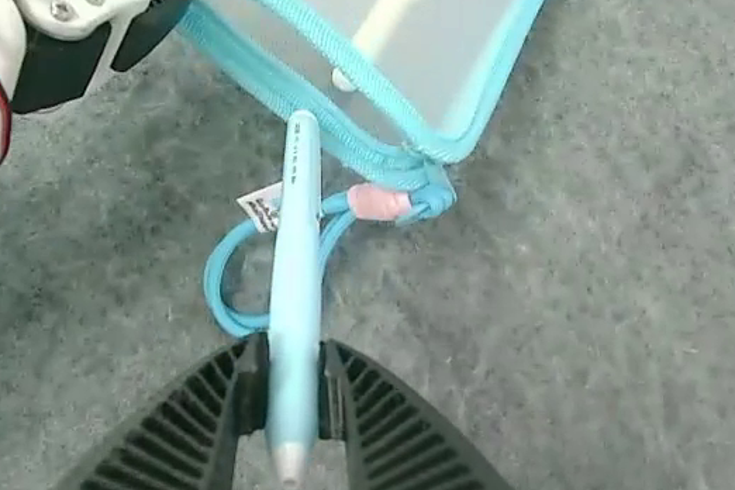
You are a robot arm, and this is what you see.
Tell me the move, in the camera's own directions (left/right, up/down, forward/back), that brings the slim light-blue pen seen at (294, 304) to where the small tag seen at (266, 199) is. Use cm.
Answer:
Left 2.0 centimetres, up 3.4 centimetres and forward 12.1 centimetres.
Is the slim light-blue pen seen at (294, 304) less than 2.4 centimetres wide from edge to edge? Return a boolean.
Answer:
True
